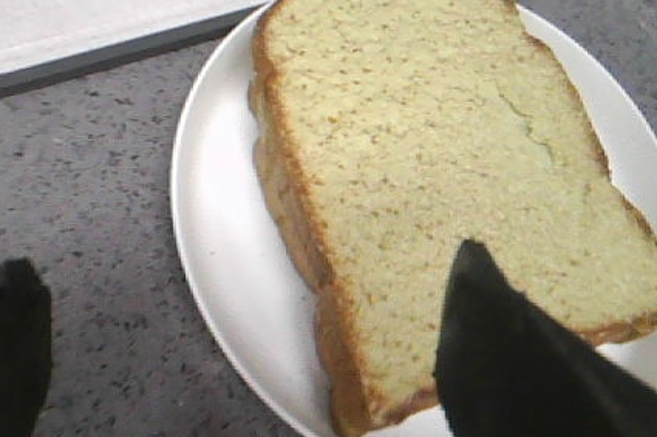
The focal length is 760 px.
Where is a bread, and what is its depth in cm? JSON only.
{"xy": [424, 128], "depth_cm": 23.8}
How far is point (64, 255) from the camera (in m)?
0.243
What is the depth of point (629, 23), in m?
0.340
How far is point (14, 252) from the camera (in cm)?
24.1
